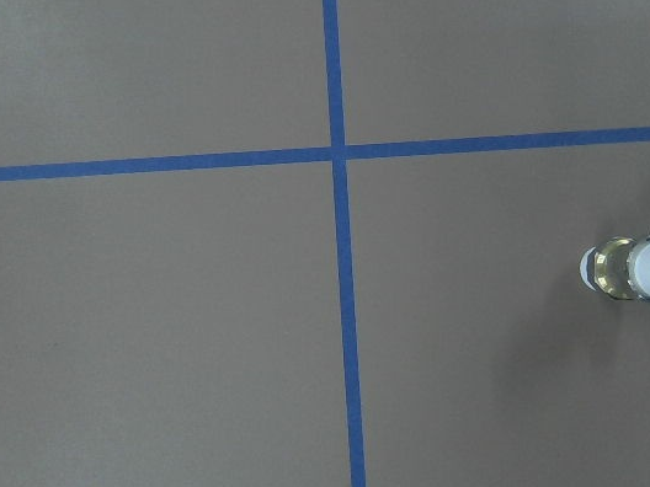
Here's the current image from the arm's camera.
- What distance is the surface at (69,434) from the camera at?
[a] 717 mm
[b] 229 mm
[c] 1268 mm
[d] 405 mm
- d
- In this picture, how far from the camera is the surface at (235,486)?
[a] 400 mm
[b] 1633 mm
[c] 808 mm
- a
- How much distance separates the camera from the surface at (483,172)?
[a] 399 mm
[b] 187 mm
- a
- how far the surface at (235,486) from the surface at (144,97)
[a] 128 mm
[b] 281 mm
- b
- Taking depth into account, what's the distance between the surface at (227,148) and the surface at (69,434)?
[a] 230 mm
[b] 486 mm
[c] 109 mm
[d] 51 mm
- a
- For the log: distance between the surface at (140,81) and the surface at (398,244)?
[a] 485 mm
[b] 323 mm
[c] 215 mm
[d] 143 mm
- c
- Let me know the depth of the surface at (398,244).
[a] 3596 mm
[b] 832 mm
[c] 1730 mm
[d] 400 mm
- d
